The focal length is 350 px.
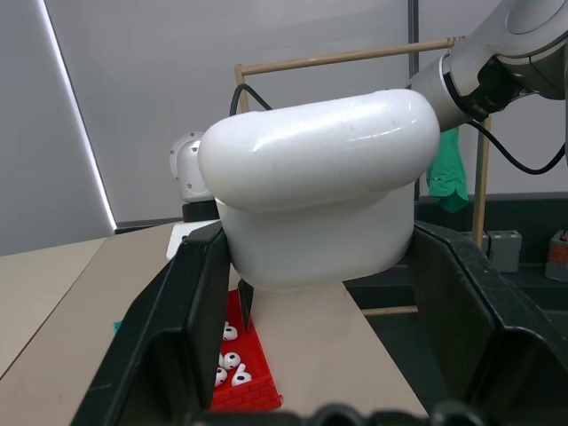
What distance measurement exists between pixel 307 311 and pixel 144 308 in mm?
323

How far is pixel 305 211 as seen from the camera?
0.084 metres

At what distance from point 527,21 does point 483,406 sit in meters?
0.278

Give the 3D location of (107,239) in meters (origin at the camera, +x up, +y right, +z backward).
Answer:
(-0.046, -0.328, -0.646)

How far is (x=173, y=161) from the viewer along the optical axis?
0.341 metres

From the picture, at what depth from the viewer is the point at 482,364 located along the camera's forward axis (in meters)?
0.062

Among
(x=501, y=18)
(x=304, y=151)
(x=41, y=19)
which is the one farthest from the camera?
(x=41, y=19)

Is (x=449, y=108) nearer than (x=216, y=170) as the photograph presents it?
No

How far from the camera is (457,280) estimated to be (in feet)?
0.225

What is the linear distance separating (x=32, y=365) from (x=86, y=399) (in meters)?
0.390

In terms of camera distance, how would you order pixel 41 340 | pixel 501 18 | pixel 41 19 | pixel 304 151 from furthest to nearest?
pixel 41 19
pixel 41 340
pixel 501 18
pixel 304 151

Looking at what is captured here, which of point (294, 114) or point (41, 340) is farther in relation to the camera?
point (41, 340)

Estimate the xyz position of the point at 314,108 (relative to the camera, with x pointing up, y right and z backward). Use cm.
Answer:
(2.3, 0.7, -7.5)

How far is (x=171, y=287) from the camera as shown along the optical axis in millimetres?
68

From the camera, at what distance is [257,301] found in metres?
0.402

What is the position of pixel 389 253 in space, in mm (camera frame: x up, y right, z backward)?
(-10, 28, -92)

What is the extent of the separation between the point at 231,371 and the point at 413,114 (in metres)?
0.287

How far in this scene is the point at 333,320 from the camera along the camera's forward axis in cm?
35.3

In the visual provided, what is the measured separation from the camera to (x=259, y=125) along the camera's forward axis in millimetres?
73

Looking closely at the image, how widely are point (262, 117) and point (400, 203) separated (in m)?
0.040

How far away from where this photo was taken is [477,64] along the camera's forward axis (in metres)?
0.279

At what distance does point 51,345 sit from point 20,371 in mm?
36

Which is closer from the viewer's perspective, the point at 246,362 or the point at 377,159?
the point at 377,159
